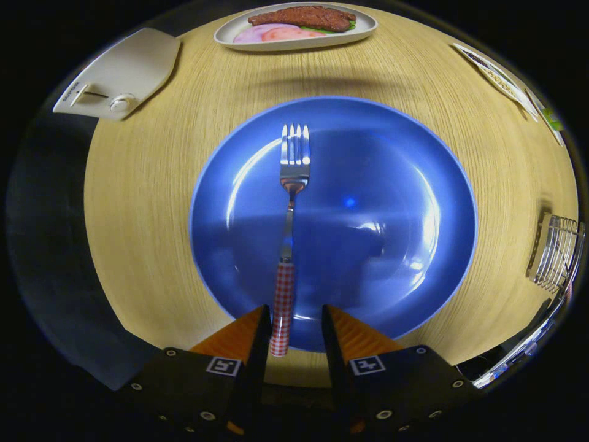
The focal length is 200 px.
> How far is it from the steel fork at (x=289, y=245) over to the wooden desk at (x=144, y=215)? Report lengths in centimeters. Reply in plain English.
The wooden desk at (x=144, y=215) lies at a distance from the steel fork at (x=289, y=245) of about 18.2 cm.
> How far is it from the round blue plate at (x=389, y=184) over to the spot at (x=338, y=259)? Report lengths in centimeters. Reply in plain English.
The spot at (x=338, y=259) lies at a distance from the round blue plate at (x=389, y=184) of about 7.4 cm.
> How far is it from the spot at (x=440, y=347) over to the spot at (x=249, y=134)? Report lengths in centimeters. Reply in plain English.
The spot at (x=249, y=134) lies at a distance from the spot at (x=440, y=347) of about 31.1 cm.
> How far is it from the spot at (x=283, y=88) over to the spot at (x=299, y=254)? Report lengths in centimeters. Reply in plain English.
The spot at (x=299, y=254) lies at a distance from the spot at (x=283, y=88) of about 16.5 cm.
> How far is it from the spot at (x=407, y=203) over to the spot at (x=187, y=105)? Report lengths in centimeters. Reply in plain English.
The spot at (x=187, y=105) lies at a distance from the spot at (x=407, y=203) of about 23.8 cm.
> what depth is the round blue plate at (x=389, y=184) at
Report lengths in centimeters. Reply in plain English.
The depth of the round blue plate at (x=389, y=184) is 13.1 cm.
